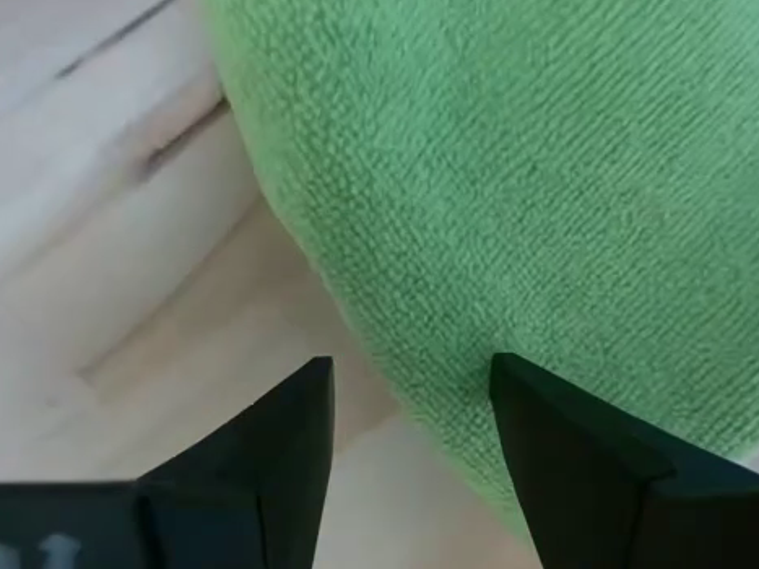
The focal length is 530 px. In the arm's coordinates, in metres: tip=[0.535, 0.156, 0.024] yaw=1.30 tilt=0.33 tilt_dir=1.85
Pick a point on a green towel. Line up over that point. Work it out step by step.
Green towel: pixel (564, 165)
Where the gripper would land: (404, 371)
Offset right in the picture: about 0.040 m
Offset up in the picture: about 0.044 m
Picture right, in the arm's axes = (cos(yaw), sin(yaw)) = (cos(1.30), sin(1.30)) = (0.267, 0.964)
Picture up, in the arm's axes = (-sin(yaw), cos(yaw)) = (-0.964, 0.267)
Move = offset right * picture right + offset up * picture up = 0.040 * (0.267, 0.964) + 0.044 * (-0.964, 0.267) = (-0.032, 0.050) m
Goal = tip + move = (0.535, 0.156) + (-0.032, 0.050) = (0.503, 0.206) m
Distance to move = sqrt((-0.032)^2 + 0.050^2) = 0.059 m
Lined up before the move (within 0.02 m)? 0.059 >= 0.02, so no
